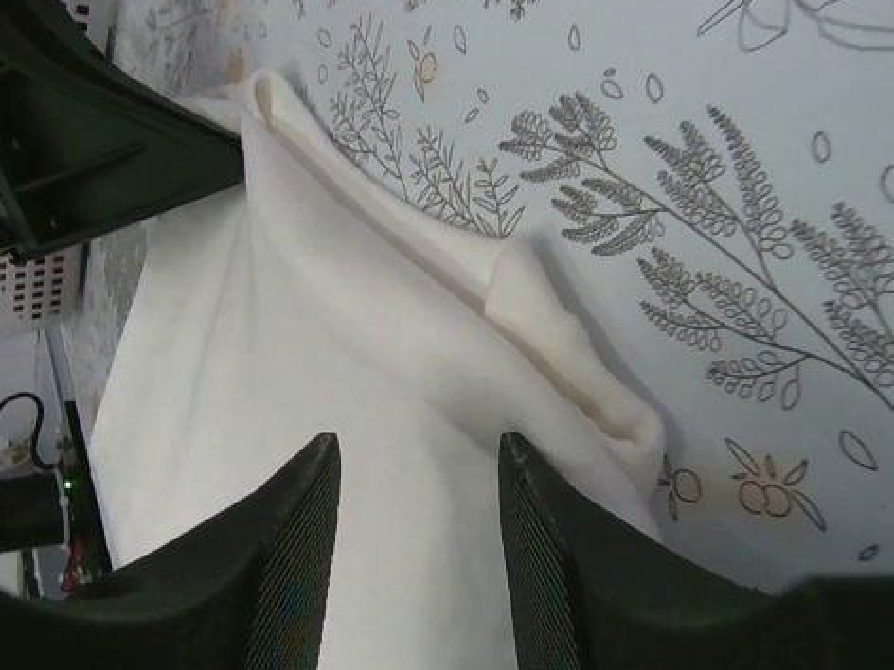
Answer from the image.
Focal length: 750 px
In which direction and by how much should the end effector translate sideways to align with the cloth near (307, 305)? For the cloth near (307, 305): 3.2 cm left.
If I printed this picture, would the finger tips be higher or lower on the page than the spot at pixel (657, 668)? In the picture, the finger tips appear higher than the spot at pixel (657, 668).
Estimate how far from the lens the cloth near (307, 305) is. Roughly 21.3 cm.
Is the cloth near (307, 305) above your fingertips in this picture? Yes.
